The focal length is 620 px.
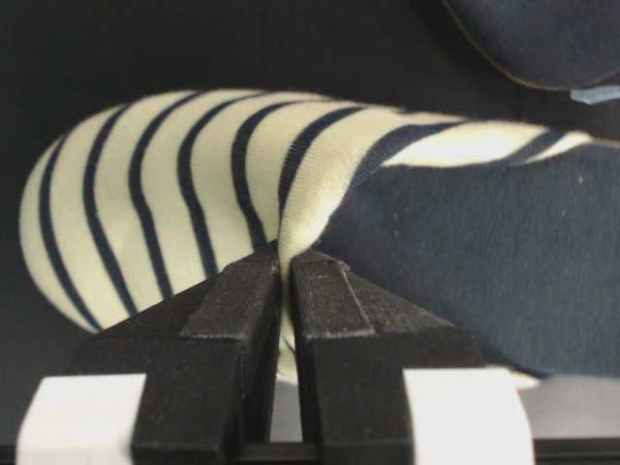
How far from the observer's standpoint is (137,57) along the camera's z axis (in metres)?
0.24

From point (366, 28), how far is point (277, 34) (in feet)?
0.11

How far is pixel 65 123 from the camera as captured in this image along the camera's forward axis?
241 mm

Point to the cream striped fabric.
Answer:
(174, 184)

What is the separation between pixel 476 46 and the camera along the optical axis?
0.22 m

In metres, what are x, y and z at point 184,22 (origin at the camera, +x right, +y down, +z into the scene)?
(-0.043, -0.078, 0.232)

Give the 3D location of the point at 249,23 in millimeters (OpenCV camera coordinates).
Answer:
(-18, -77, 230)

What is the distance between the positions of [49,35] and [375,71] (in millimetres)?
125

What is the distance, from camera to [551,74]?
0.21 m

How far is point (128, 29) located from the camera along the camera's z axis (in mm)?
234

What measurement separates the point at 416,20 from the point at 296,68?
4.7cm

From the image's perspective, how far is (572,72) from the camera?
0.697 feet

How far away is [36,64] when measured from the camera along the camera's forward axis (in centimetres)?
23.7

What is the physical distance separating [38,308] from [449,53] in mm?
195

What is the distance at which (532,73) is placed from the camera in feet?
0.71
